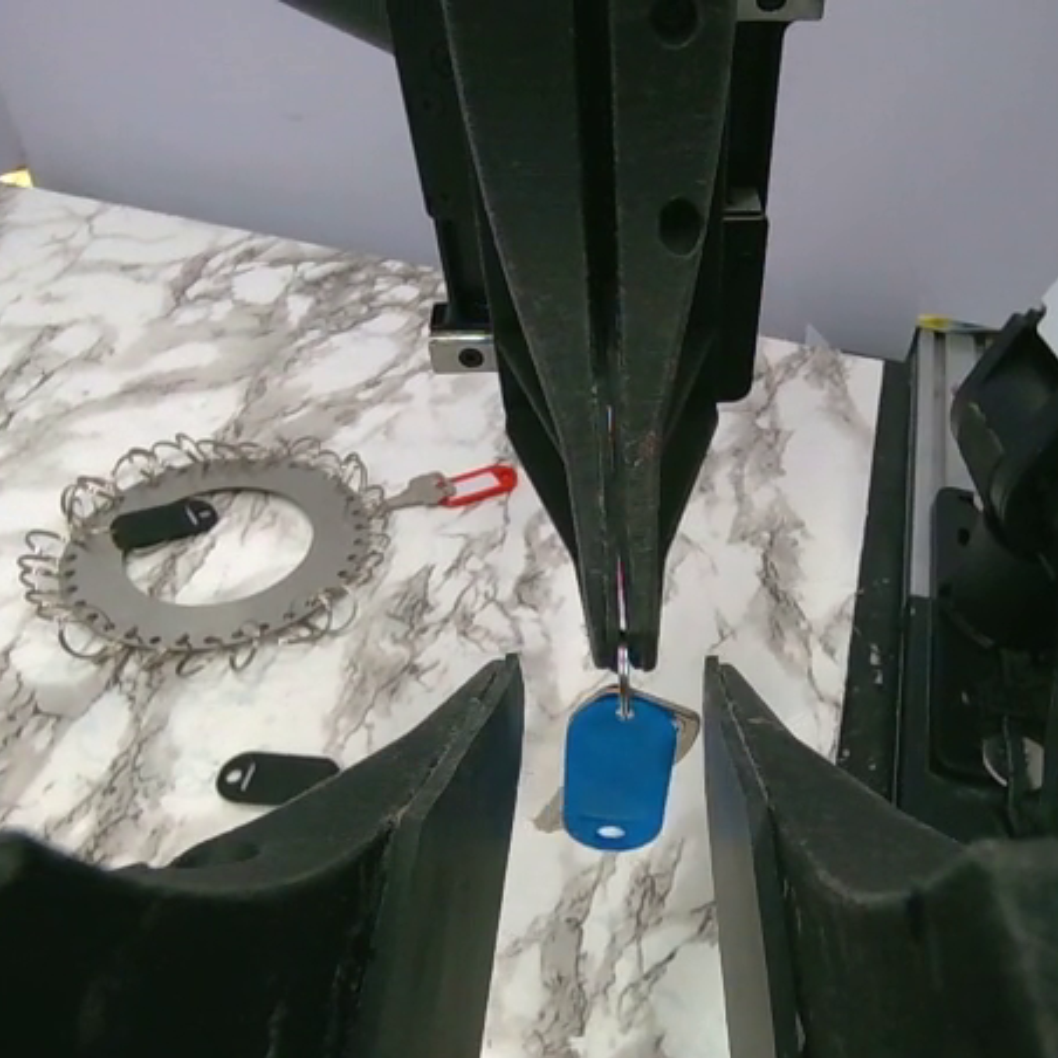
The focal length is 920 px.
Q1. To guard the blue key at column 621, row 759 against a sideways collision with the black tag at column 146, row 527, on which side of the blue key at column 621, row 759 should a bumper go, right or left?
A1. Left

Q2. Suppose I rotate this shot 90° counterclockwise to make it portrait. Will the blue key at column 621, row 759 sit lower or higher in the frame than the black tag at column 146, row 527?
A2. Higher

